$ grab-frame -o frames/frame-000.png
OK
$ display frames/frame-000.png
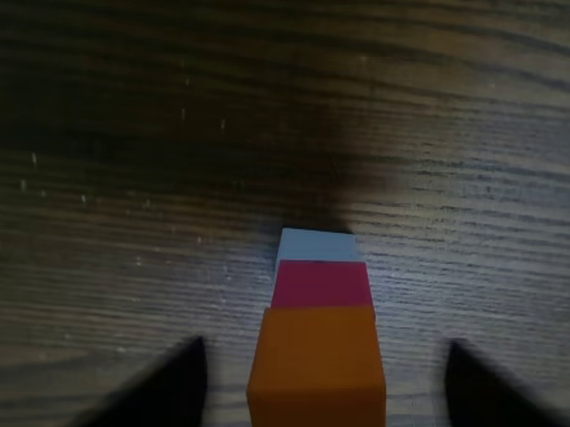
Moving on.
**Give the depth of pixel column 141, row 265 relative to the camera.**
Approximately 15.8 centimeters.

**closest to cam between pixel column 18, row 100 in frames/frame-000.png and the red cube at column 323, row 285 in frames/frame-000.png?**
The red cube at column 323, row 285 in frames/frame-000.png.

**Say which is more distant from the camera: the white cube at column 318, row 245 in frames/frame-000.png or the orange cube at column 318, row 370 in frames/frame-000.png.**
The white cube.

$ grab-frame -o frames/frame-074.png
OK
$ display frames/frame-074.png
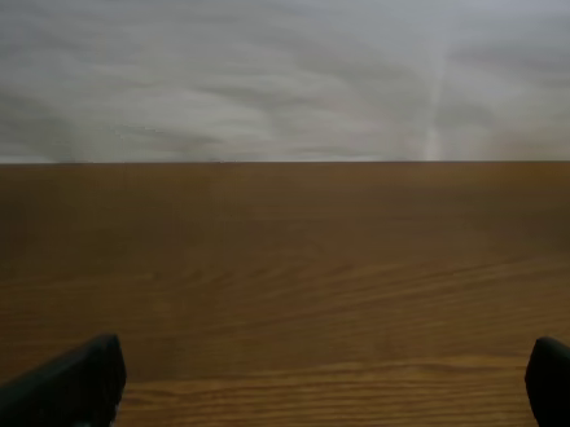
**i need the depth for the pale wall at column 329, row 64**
Approximately 58.2 centimeters.

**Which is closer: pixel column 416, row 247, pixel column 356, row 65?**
Pixel column 416, row 247.

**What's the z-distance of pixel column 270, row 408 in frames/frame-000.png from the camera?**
Approximately 7.6 centimeters.

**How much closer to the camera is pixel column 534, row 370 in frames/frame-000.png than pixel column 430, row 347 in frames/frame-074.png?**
16.1 centimeters.

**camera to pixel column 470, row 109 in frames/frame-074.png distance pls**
Approximately 62.0 centimeters.

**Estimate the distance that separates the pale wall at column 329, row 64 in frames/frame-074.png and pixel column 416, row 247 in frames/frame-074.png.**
Approximately 29.3 centimeters.

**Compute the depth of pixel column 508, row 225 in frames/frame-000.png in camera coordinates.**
Approximately 14.2 centimeters.

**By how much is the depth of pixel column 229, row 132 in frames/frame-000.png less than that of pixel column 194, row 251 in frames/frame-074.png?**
30.4 centimeters.

